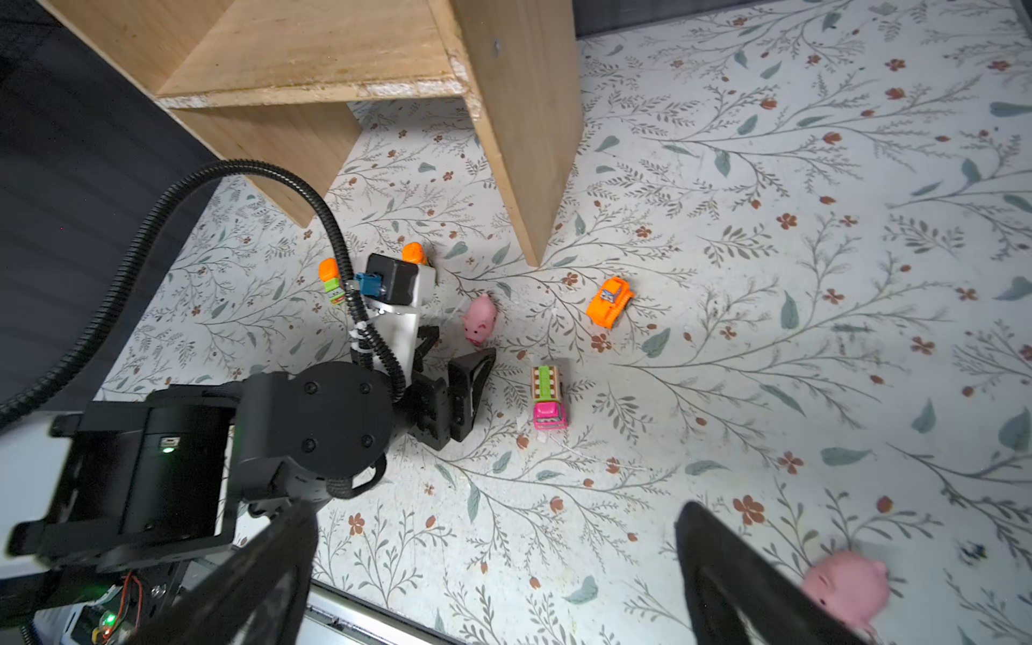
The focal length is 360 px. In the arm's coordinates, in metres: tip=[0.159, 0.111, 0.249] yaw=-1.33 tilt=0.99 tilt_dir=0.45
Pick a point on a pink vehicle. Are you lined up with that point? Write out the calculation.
Pink vehicle: pixel (550, 410)
Going straight down, the gripper lands at: (583, 517)
Error right in the image ≈ -0.016 m
Error up in the image ≈ 0.077 m
Image right, in the arm's axes = (cos(yaw), sin(yaw)) = (cos(-1.33), sin(-1.33)) = (0.238, -0.971)
Image up, in the arm's axes = (-sin(yaw), cos(yaw)) = (0.971, 0.238)
Move = error right * image right + error up * image up = -0.016 * (0.238, -0.971) + 0.077 * (0.971, 0.238) = (0.071, 0.034) m
New position = tip + move = (0.159, 0.111) + (0.071, 0.034) = (0.230, 0.145) m
Distance to move = sqrt(0.071^2 + 0.034^2) = 0.079 m
Lined up (within 0.02 m)? 0.079 >= 0.02, so no
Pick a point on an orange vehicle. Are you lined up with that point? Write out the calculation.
Orange vehicle: pixel (607, 305)
Going straight down, the gripper lands at: (583, 517)
Error right in the image ≈ 0.045 m
Error up in the image ≈ 0.165 m
Image right, in the arm's axes = (cos(yaw), sin(yaw)) = (cos(-1.33), sin(-1.33)) = (0.238, -0.971)
Image up, in the arm's axes = (-sin(yaw), cos(yaw)) = (0.971, 0.238)
Move = error right * image right + error up * image up = 0.045 * (0.238, -0.971) + 0.165 * (0.971, 0.238) = (0.171, -0.004) m
New position = tip + move = (0.159, 0.111) + (0.171, -0.004) = (0.330, 0.107) m
Distance to move = sqrt(0.171^2 + (-0.004)^2) = 0.171 m
Lined up (within 0.02 m)? 0.171 >= 0.02, so no
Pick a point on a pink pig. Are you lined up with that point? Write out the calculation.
Pink pig: pixel (847, 581)
Going straight down, the gripper lands at: (583, 517)
Error right in the image ≈ 0.158 m
Error up in the image ≈ -0.034 m
Image right, in the arm's axes = (cos(yaw), sin(yaw)) = (cos(-1.33), sin(-1.33)) = (0.238, -0.971)
Image up, in the arm's axes = (-sin(yaw), cos(yaw)) = (0.971, 0.238)
Move = error right * image right + error up * image up = 0.158 * (0.238, -0.971) + (-0.034) * (0.971, 0.238) = (0.005, -0.162) m
New position = tip + move = (0.159, 0.111) + (0.005, -0.162) = (0.164, -0.051) m
Distance to move = sqrt(0.005^2 + (-0.162)^2) = 0.162 m
Lined up (within 0.02 m)? 0.162 >= 0.02, so no
